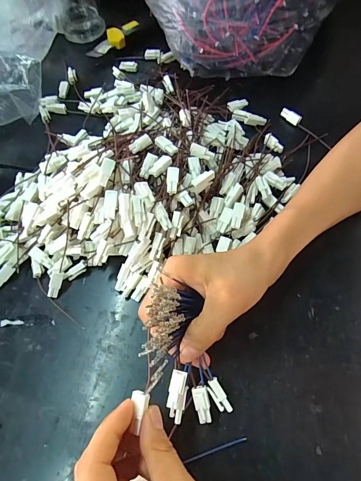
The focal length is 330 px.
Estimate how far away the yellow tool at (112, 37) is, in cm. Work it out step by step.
Edge pixels: (86, 55), (138, 22)
Actual size across the view ≈ 8.7 cm
Apparent size = √((138 - 86)² + (55 - 22)²) = 62 px
Depth = focal length · actual size / apparent size = 330 · 8.7 / 62 = 46.3 cm
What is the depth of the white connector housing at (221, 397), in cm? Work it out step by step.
Edge pixels: (209, 379), (228, 413)
Actual size across the view ≈ 2.9 cm
Apparent size = √((228 - 209)² + (413 - 379)²) = 39 px
Depth = focal length · actual size / apparent size = 330 · 2.9 / 39 = 24.5 cm
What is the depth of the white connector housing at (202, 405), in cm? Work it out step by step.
Edge pixels: (198, 385), (206, 423)
Actual size across the view ≈ 2.9 cm
Apparent size = √((206 - 198)² + (423 - 385)²) = 39 px
Depth = focal length · actual size / apparent size = 330 · 2.9 / 39 = 24.5 cm
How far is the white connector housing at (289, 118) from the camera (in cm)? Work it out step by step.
Edge pixels: (281, 111), (300, 122)
Actual size across the view ≈ 2.6 cm
Apparent size = √((300 - 281)² + (122 - 111)²) = 22 px
Depth = focal length · actual size / apparent size = 330 · 2.6 / 22 = 39.0 cm
